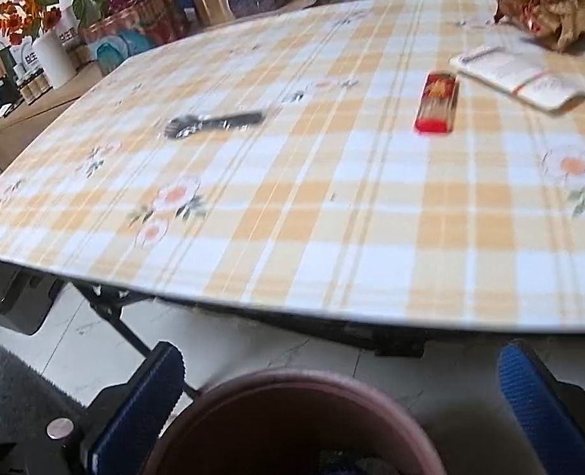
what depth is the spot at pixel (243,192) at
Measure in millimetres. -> approx. 260 mm
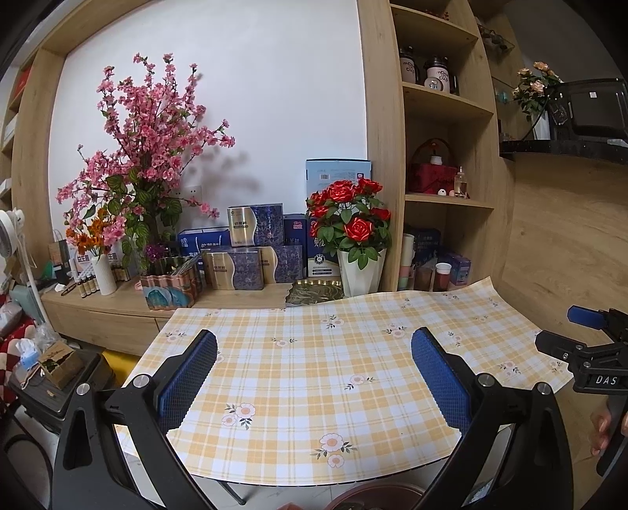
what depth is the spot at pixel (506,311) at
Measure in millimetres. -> approx. 650 mm
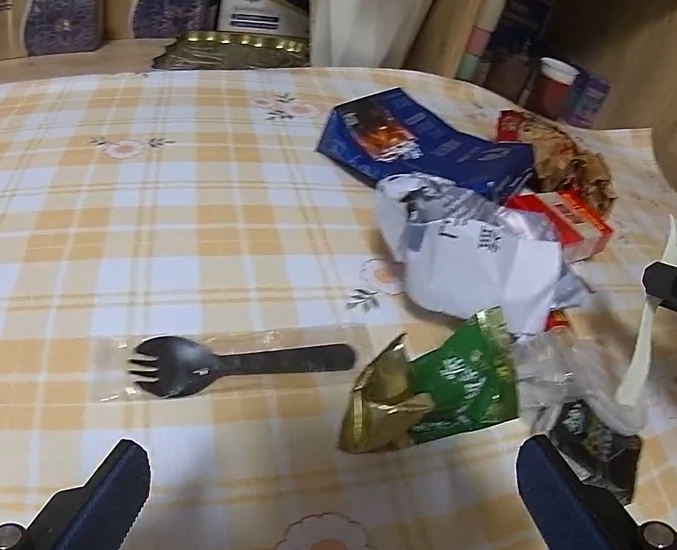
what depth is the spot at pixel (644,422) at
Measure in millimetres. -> approx. 211 mm
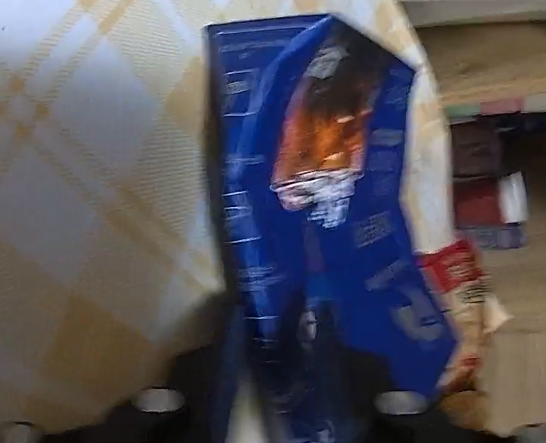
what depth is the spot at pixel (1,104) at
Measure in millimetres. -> approx. 80 mm
